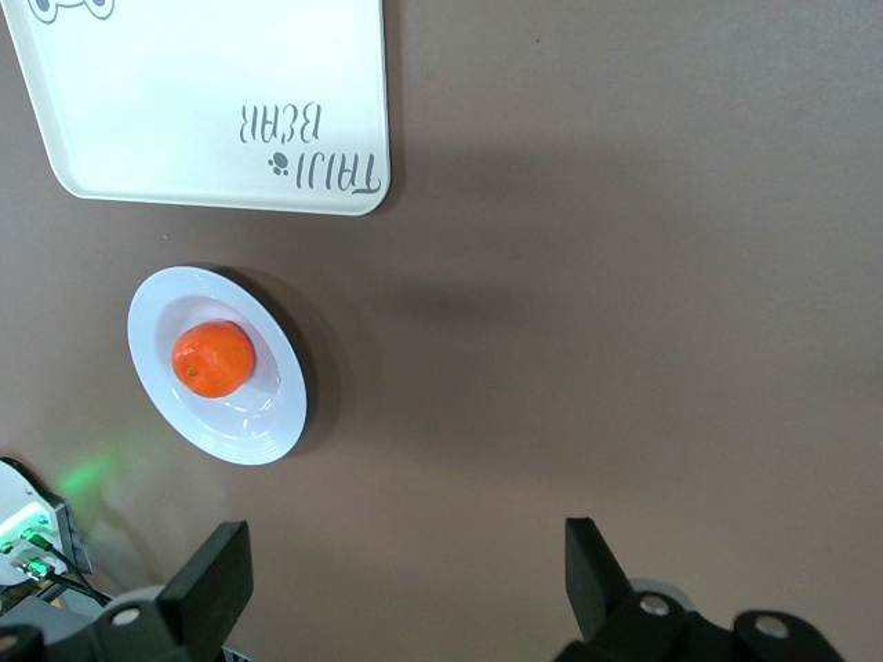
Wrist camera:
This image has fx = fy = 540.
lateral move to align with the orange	200 millimetres left
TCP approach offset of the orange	334 millimetres
